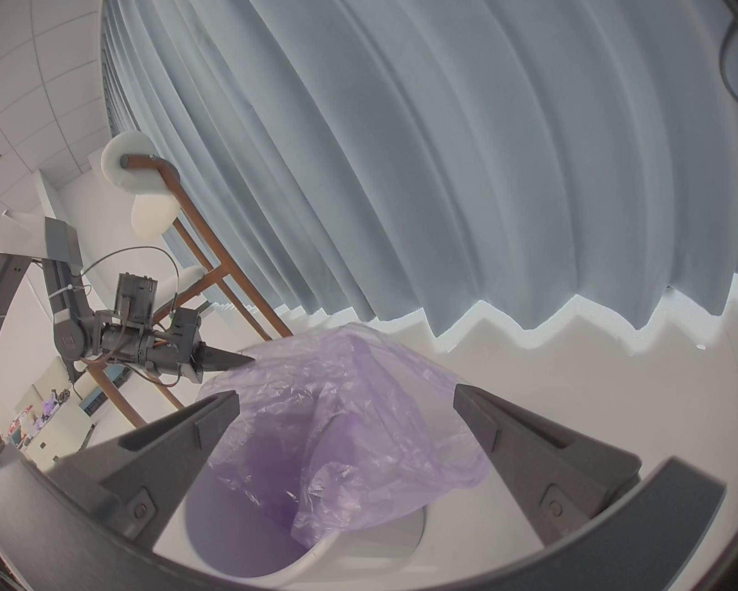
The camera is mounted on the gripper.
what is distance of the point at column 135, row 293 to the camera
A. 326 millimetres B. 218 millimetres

B

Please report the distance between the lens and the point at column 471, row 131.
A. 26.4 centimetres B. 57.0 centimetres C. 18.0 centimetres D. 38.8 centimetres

A

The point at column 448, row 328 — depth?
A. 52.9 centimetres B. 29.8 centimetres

A

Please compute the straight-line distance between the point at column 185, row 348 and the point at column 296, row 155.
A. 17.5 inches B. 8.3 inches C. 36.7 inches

A

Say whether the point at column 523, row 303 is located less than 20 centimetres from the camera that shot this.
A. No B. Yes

A

